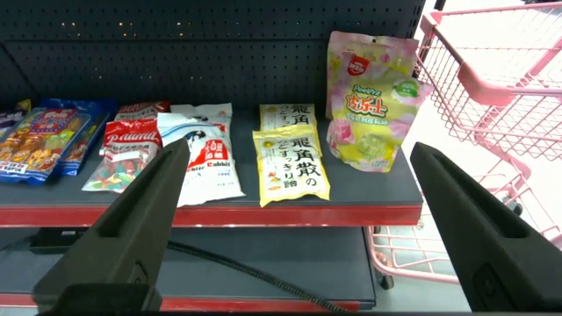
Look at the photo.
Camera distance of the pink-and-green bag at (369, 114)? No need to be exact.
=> about 50 centimeters
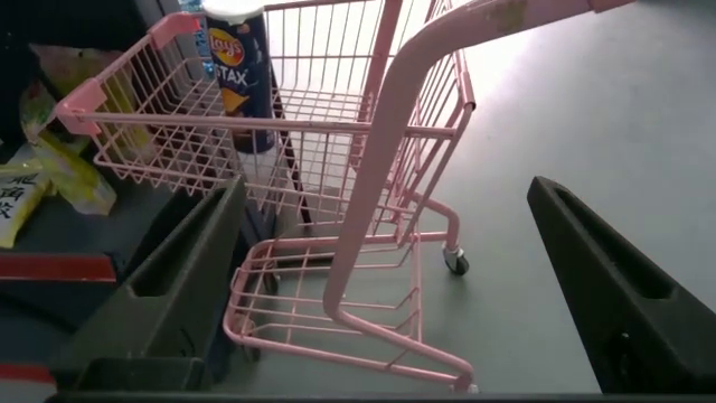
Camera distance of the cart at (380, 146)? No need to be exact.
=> about 31 centimeters
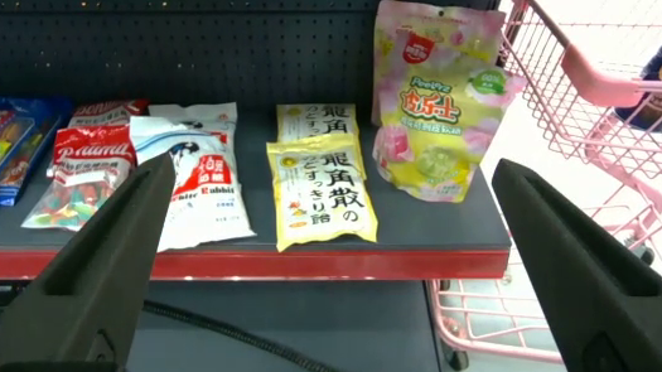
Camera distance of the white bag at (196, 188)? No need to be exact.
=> about 51 centimeters
